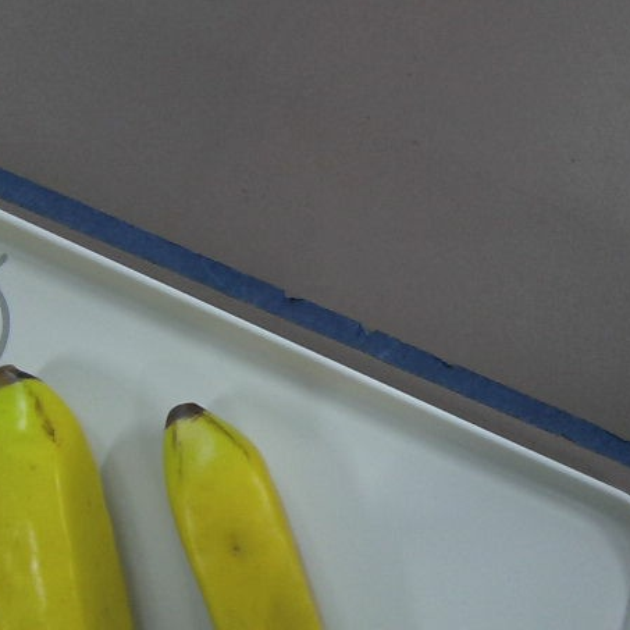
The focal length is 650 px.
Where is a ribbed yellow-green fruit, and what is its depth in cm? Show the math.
Location: (232, 525)
Edge pixels: (182, 540), (282, 504)
Size in pixels = sqrt((282 - 182)^2 + (540 - 504)^2) = 106 px
Physical size: about 3.1 cm
Distance from the camera = focal length * physical size / size in pixels = 650 * 3.1 / 106 = 19.0 cm
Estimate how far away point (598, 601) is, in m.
0.232
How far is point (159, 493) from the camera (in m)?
0.216
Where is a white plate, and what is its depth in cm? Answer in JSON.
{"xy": [433, 525], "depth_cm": 22.7}
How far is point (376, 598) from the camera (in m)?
0.220
